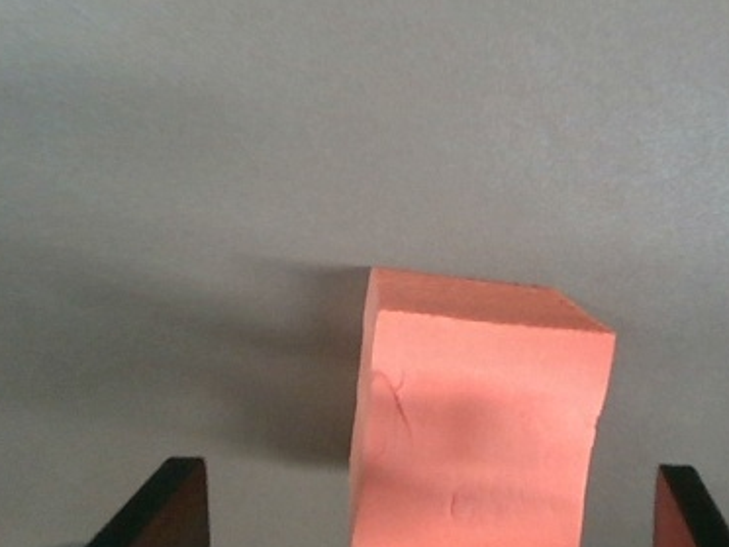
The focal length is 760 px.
**Question:** Hey, is the orange block located at (479, 420) within 0.04 metres of your fingertips right now? Write 1 for yes and 0 for no.
**Answer:** 1

